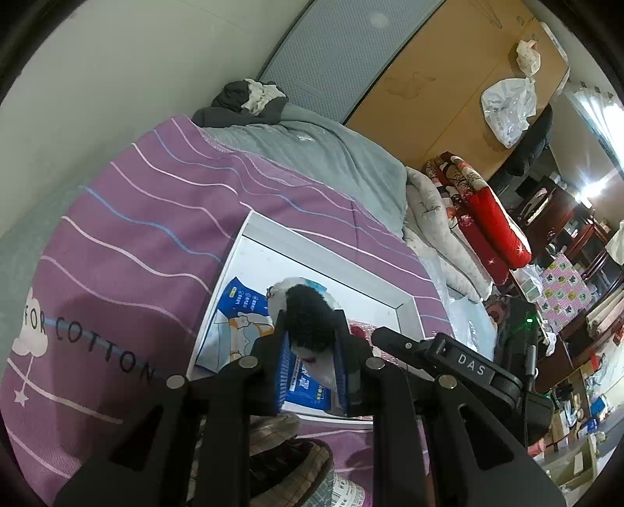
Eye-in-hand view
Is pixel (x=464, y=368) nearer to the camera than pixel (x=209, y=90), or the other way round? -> pixel (x=464, y=368)
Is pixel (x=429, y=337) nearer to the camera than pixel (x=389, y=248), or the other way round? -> pixel (x=429, y=337)
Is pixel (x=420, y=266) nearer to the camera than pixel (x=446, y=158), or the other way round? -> pixel (x=420, y=266)
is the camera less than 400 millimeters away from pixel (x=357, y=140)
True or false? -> false
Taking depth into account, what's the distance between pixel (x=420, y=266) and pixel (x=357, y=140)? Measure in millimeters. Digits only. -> 543
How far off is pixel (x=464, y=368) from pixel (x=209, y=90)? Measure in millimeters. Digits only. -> 791
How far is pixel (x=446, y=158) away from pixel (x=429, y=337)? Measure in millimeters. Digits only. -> 853
